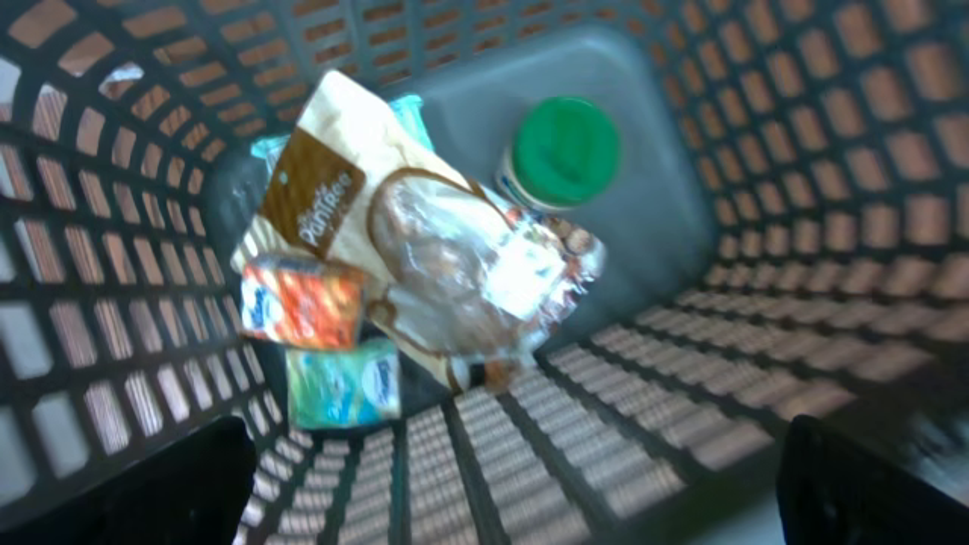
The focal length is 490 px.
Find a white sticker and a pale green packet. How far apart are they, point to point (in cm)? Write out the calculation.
White sticker: pixel (526, 271), depth ≈ 34.1 cm
Pale green packet: pixel (344, 388), depth ≈ 33.3 cm
Gap in the image plane ≈ 14.7 cm
Depth gap = 34.1 - 33.3 = 0.8 cm
Straight-line distance = √(gap in the image plane² + depth gap²) = √(14.7² + 0.8²) = 14.7 cm
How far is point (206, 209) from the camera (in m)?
0.340
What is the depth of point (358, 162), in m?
0.324
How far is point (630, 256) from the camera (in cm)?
39.2
